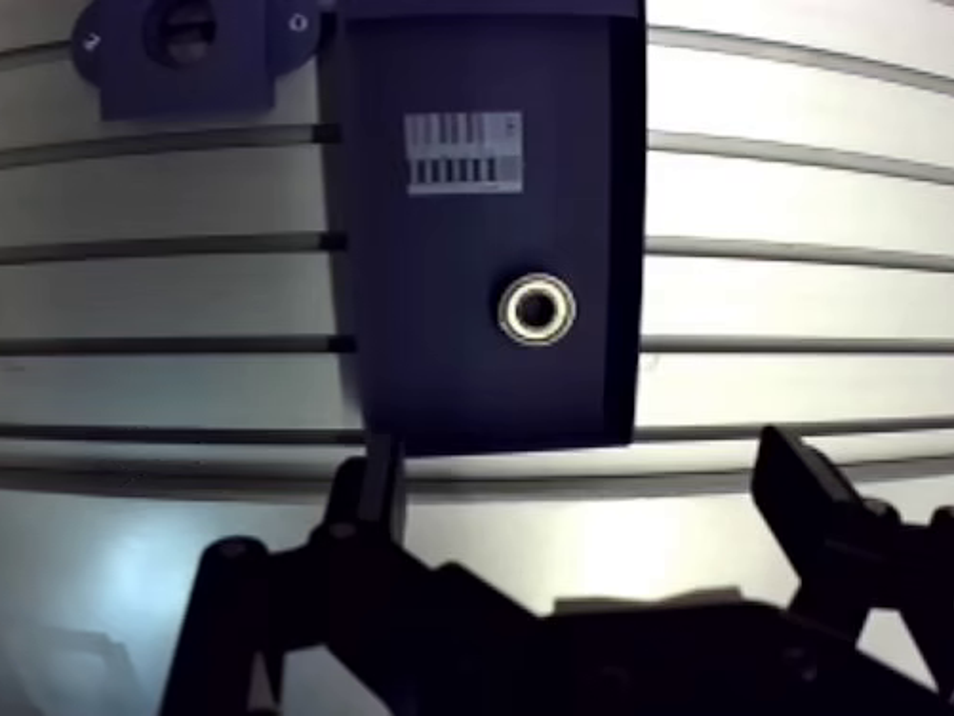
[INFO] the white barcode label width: 1.4 in
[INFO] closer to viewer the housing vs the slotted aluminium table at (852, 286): the housing
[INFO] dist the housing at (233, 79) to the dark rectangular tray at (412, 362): 6.0 in
